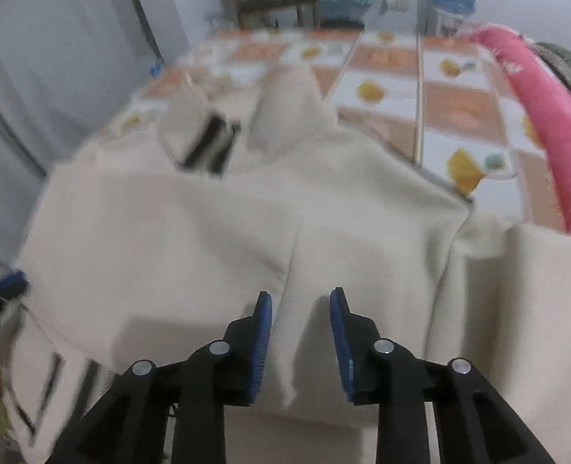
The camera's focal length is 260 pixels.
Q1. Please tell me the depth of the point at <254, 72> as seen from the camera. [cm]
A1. 31.0 cm

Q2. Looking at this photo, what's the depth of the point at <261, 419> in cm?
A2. 11.4 cm

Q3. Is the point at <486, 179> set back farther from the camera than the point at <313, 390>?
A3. yes

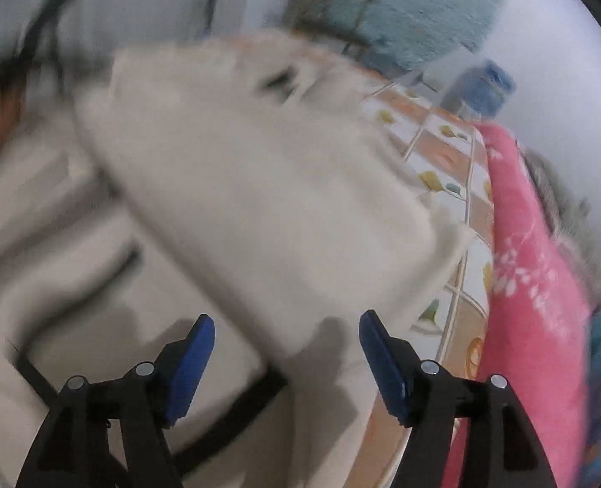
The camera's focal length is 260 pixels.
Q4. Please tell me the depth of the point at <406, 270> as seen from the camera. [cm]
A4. 17.2 cm

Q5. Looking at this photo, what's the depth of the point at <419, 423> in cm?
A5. 5.3 cm

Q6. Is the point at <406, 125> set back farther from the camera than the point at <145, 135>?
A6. yes

